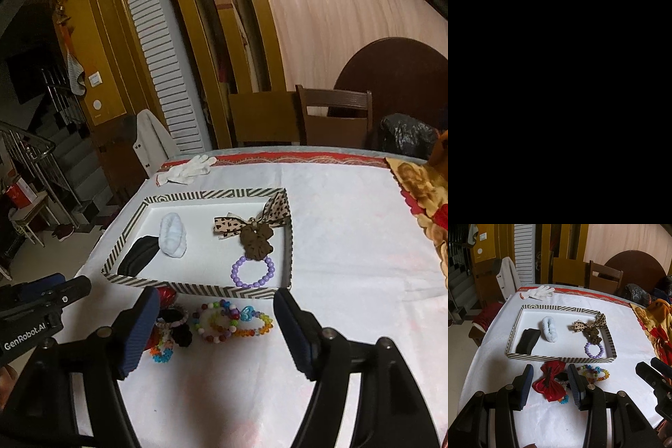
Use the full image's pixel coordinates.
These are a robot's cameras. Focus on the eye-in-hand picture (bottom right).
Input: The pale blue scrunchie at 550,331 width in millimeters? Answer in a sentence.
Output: The estimated width of the pale blue scrunchie at 550,331 is 40 mm.
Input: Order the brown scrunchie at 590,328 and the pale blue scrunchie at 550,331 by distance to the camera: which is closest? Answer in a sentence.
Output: Looking at the brown scrunchie at 590,328 and the pale blue scrunchie at 550,331, what sits nearer the lens is the pale blue scrunchie.
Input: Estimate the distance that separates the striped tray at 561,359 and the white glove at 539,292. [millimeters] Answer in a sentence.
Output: Taking depth into account, the striped tray at 561,359 and the white glove at 539,292 are 406 mm apart.
